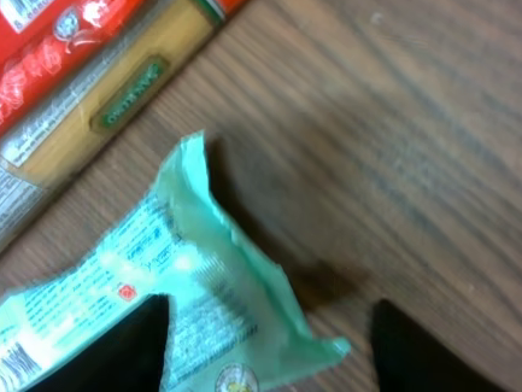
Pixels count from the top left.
Prompt: Suppose the photo fades out column by column, beginning on the right. Is the small barcode at (12, 373) gone before the middle of the picture?
Response: no

Prompt: Suppose the picture is drawn on a screen starting at its top row. Which shows up first, the small barcode at (12, 373) or the blue-green printed packet at (179, 252)?
Response: the blue-green printed packet

Prompt: Suppose you tipped the photo onto its side so its top edge faced right. Which of the blue-green printed packet at (179, 252) or the small barcode at (12, 373) would sit nearer the left edge?
Response: the small barcode

Prompt: Pushing the blue-green printed packet at (179, 252) over toward the small barcode at (12, 373): left or right, camera view?
Response: left

